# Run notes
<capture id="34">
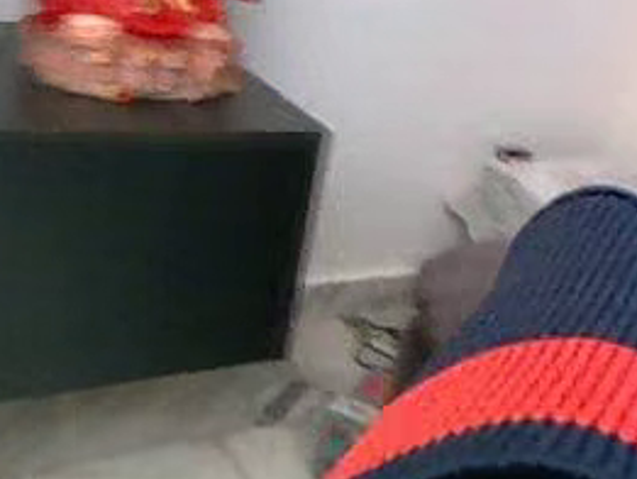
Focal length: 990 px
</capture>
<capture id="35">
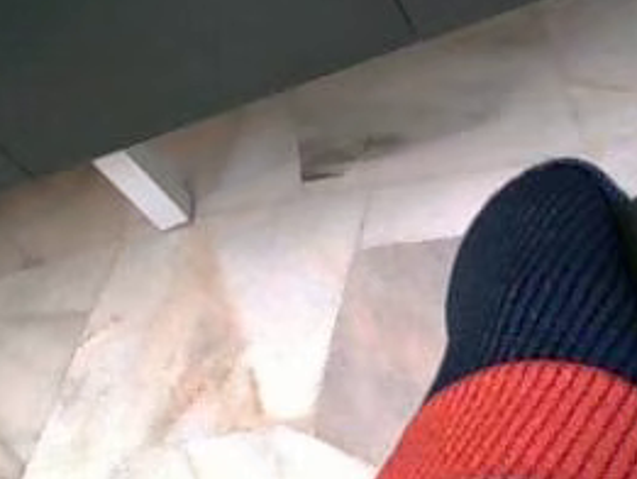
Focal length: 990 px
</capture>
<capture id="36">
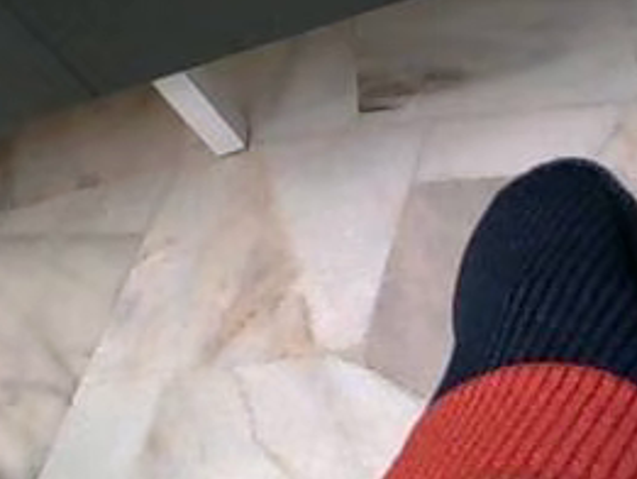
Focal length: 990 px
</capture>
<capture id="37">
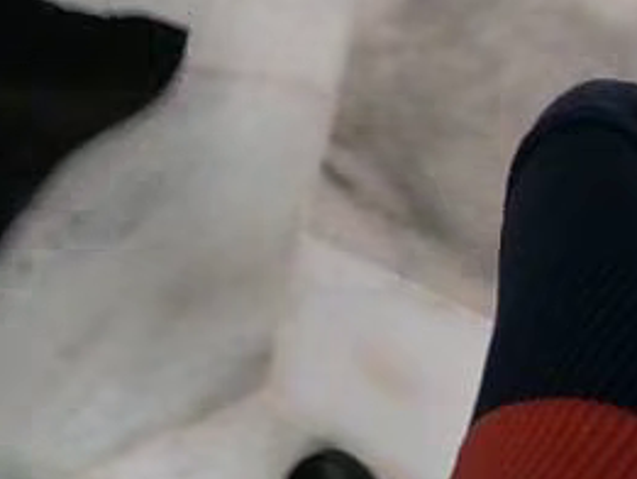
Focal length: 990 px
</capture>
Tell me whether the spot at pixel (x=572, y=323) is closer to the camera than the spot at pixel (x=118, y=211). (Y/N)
Y
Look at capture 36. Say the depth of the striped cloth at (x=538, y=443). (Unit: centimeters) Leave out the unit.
6
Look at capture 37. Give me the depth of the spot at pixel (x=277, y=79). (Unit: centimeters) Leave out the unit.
70
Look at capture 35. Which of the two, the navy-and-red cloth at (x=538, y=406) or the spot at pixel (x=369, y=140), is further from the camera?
spot at pixel (x=369, y=140)
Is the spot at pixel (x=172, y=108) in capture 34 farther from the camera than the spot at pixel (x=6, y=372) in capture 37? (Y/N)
Y
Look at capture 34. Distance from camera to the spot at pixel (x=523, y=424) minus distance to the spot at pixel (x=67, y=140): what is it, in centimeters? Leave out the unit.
-104
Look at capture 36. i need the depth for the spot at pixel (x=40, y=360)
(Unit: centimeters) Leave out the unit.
111
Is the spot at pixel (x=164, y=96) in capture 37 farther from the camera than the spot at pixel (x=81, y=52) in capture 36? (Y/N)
N
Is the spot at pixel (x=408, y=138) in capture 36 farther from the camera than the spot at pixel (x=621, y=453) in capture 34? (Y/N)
Y
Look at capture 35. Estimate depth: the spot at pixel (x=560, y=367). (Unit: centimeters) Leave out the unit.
6
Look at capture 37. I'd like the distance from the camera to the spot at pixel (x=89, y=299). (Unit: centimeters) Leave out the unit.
75
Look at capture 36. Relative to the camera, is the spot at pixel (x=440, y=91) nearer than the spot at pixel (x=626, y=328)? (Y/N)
N
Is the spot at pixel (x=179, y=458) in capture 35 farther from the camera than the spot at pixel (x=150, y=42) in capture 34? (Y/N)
N
